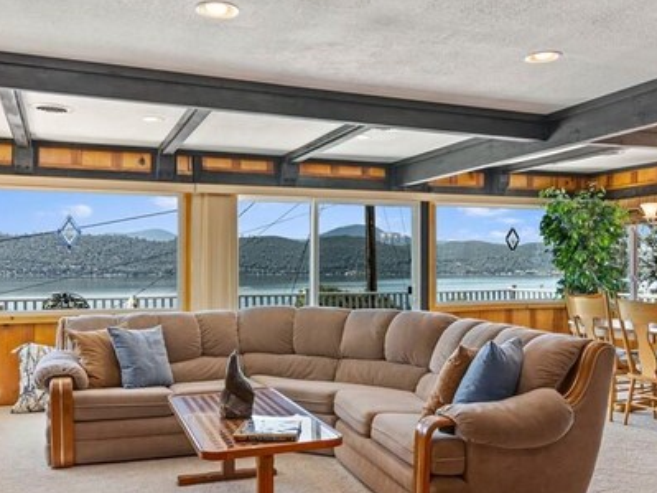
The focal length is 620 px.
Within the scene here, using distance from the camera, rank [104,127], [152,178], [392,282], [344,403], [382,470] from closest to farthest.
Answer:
[382,470] → [344,403] → [104,127] → [152,178] → [392,282]

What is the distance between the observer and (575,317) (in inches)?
232

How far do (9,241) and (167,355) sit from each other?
241 centimetres

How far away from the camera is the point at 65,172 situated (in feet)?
19.6

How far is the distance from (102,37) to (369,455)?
2610 mm

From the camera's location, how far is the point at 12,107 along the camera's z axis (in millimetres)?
4212

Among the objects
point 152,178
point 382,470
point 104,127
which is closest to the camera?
point 382,470

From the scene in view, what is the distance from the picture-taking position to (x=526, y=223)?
8323 millimetres

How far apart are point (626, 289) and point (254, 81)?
19.6 ft

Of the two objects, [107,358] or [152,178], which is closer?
[107,358]

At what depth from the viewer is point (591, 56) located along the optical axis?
3486 mm

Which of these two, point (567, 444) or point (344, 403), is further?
point (344, 403)

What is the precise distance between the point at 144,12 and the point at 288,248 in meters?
4.32

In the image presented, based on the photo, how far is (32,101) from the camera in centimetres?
434

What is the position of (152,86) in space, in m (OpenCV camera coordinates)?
(-1.02, -0.92, 3.63)

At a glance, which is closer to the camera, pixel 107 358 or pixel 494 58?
pixel 494 58

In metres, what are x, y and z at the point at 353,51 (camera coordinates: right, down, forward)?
(0.13, -1.02, 3.37)

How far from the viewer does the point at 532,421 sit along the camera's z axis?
9.49ft

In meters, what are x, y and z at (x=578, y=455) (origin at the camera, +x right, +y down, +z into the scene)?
(1.23, 1.03, 3.06)

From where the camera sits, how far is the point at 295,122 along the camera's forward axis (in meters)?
5.00

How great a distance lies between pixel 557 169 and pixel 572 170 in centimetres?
27

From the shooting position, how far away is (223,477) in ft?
11.9

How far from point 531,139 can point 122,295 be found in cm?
418
